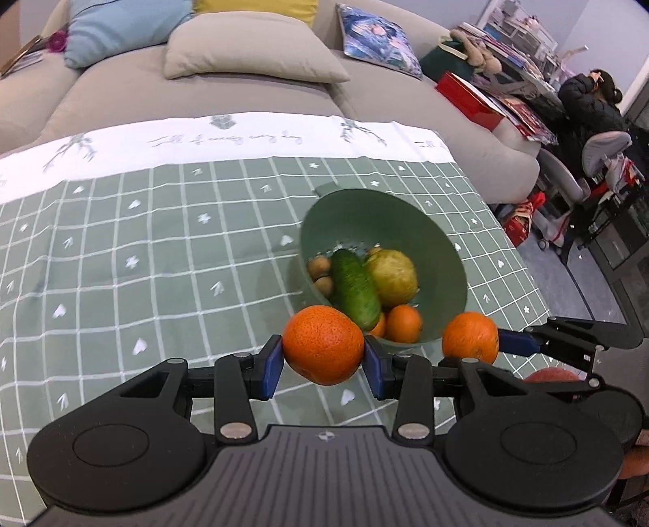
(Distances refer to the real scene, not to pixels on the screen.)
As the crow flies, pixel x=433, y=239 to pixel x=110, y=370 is 0.392 metres.
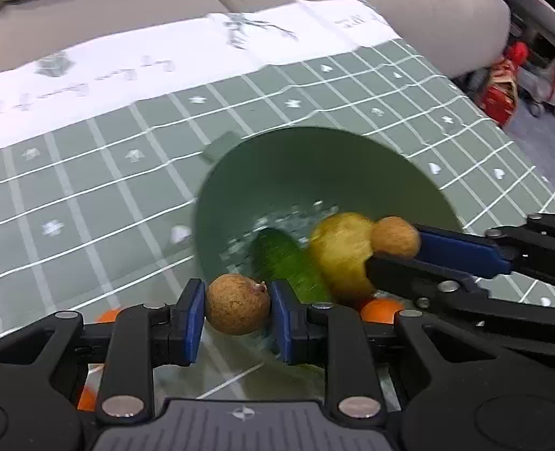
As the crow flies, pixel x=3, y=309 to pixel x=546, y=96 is 1.805 metres.
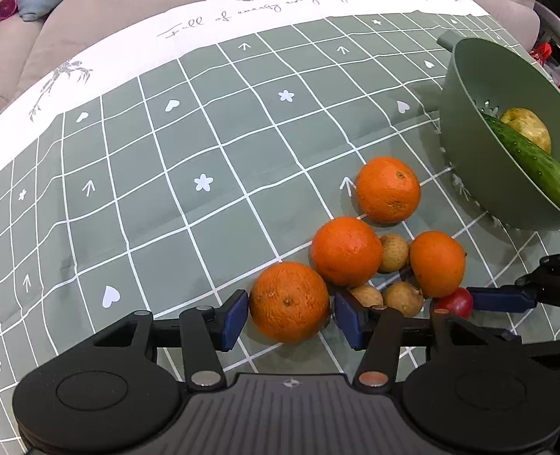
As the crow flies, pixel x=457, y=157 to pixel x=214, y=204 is 0.188 metres.
